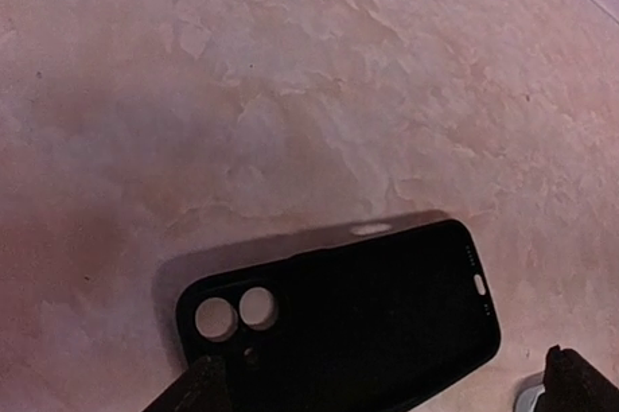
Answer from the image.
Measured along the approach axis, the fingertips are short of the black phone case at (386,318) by 3.2 inches.
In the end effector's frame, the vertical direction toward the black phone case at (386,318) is down.
